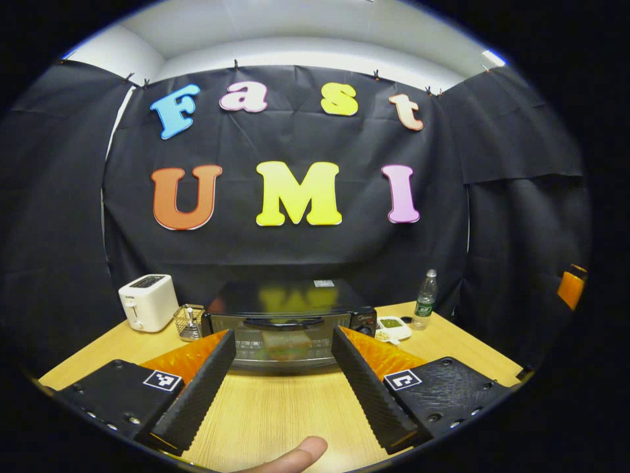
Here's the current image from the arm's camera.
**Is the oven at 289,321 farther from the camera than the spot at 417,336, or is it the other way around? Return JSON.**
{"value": "spot at 417,336"}

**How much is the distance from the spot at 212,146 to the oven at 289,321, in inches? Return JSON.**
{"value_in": 30.9}

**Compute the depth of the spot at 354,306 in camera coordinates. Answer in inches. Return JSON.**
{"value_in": 14.9}

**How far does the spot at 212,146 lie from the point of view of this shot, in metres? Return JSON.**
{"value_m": 0.705}

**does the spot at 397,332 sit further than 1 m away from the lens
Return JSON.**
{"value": false}

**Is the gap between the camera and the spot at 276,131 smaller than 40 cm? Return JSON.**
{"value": false}

